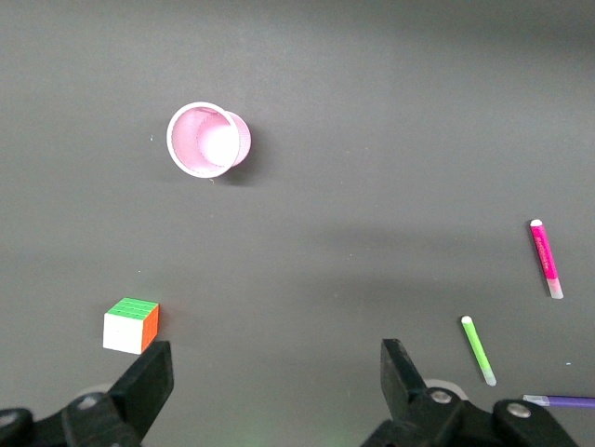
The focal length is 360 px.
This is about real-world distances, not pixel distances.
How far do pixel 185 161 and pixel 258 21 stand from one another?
0.219 m

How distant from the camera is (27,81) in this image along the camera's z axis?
0.526 meters

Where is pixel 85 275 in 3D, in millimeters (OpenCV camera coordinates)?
(-359, 79, 595)

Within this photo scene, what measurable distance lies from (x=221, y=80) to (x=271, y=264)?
11.10 inches

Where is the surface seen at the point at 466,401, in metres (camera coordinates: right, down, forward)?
(0.051, 0.053, 0.109)

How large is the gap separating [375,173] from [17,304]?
639mm

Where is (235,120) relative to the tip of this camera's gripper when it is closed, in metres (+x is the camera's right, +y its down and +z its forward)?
(-0.079, -0.209, 0.331)

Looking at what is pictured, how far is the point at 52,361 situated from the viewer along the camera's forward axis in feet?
2.096

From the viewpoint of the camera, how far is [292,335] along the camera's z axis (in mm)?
601

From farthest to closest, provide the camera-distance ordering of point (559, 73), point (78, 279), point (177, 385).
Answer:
point (177, 385)
point (78, 279)
point (559, 73)

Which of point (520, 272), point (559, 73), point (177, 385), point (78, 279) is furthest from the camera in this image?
point (177, 385)

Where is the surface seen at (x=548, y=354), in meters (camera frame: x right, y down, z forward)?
(0.405, 0.207, 0.584)

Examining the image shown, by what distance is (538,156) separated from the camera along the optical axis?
1.681 feet

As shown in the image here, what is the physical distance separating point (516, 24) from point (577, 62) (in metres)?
0.099

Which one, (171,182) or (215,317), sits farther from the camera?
(215,317)

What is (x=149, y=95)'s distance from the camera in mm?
522

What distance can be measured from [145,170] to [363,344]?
44.4cm

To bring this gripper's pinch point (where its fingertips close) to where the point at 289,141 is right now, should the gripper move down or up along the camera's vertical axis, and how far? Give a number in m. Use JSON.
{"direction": "up", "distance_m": 0.188}

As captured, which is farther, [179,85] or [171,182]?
[171,182]

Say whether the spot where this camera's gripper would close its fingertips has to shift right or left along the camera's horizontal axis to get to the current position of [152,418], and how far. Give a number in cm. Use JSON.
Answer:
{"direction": "left", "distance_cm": 4.4}

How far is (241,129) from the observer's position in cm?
49.5

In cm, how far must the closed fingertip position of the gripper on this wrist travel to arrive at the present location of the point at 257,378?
50.5

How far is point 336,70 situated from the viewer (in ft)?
1.640

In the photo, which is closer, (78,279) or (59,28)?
(59,28)

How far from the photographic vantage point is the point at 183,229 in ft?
1.860

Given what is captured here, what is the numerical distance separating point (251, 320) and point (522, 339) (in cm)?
44.4

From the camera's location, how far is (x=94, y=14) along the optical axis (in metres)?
0.500
